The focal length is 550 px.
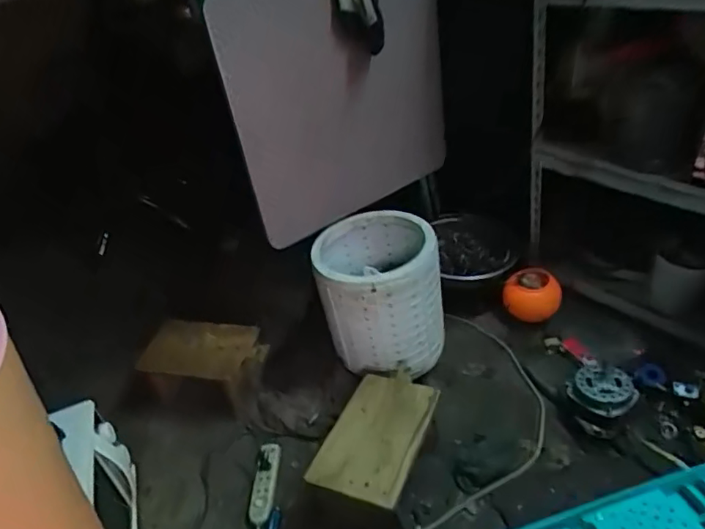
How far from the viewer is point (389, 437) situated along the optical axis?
1062mm

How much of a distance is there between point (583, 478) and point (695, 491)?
1.066 feet

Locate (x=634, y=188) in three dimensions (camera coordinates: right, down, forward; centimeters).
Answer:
(69.1, -18.6, 134.3)

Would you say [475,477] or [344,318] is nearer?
[475,477]

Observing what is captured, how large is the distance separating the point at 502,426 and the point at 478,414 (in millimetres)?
63

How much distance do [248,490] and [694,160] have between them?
120.8 cm

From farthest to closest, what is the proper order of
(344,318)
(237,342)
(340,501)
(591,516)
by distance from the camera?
(237,342)
(344,318)
(340,501)
(591,516)

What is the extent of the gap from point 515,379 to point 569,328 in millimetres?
222

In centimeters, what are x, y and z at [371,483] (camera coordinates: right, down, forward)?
(3.5, 39.8, 99.6)

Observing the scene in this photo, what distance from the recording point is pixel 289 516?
1.145m

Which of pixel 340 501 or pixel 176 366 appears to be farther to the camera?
pixel 176 366

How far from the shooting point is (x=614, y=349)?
140.4 cm

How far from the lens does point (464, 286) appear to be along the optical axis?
149.1 cm

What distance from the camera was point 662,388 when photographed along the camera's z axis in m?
1.248

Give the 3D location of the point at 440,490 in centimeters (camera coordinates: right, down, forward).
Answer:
(18.4, 47.2, 114.3)

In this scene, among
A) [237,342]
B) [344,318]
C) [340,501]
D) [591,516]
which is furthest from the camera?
[237,342]

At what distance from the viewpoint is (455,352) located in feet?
4.748

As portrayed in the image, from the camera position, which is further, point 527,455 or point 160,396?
point 160,396

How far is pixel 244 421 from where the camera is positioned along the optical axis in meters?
1.348

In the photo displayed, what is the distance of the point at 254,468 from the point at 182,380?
12.56 inches

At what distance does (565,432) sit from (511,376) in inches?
7.12

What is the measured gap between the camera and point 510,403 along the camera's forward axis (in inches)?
53.60

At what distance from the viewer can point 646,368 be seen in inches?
50.89
